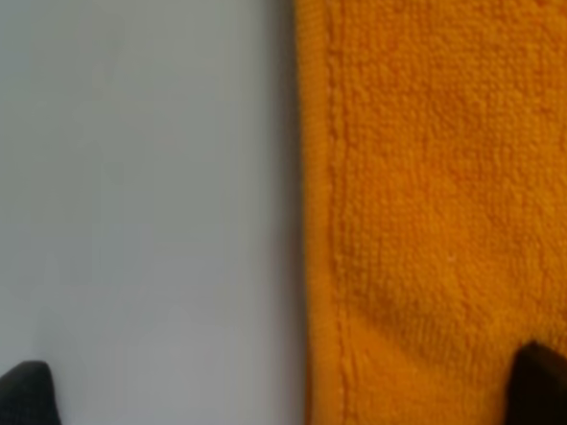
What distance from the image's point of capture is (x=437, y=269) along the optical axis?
0.10 m

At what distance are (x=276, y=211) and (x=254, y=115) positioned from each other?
0.061 feet

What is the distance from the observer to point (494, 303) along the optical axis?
104 mm

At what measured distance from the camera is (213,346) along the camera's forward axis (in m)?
0.12

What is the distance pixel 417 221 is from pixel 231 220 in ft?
0.12

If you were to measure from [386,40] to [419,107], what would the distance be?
0.01 m

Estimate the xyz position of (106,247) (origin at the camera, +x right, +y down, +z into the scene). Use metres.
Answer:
(-0.035, 0.007, 0.115)

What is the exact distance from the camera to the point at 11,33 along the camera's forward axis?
0.10 m

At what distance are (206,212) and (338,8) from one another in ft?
0.15

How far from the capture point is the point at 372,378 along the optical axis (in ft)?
0.35

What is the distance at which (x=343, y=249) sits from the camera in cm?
10.1

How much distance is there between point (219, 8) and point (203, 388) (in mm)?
77

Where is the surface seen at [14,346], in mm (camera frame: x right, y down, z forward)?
(-56, 28, 124)

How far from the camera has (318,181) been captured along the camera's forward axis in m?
0.10

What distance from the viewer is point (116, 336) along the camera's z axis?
12.1 centimetres

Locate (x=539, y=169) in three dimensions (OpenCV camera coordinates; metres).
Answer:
(0.043, -0.007, 0.100)

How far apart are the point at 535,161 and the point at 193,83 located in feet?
0.20

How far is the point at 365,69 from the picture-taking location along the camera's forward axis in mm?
94
